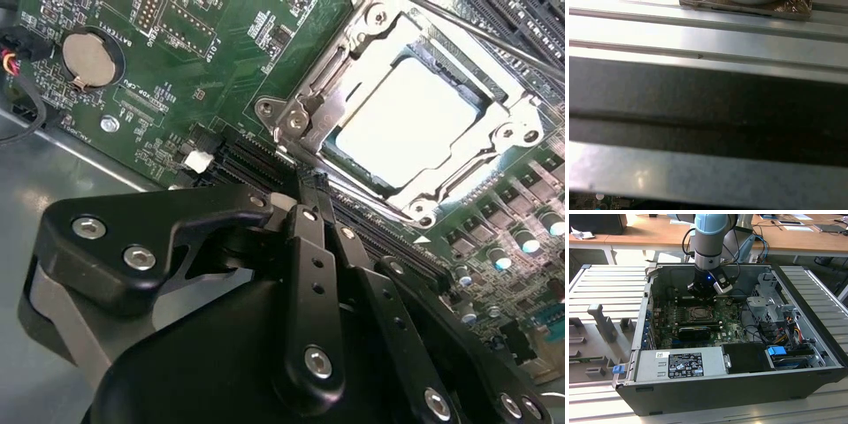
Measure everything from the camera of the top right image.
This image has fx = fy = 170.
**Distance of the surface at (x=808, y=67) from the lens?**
8.3 inches

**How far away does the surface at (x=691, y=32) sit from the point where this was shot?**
8.3 inches

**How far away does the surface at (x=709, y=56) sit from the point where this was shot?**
8.4 inches

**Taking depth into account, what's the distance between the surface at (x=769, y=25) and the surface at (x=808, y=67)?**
2.8 inches

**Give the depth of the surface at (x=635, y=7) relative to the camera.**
8.3 inches

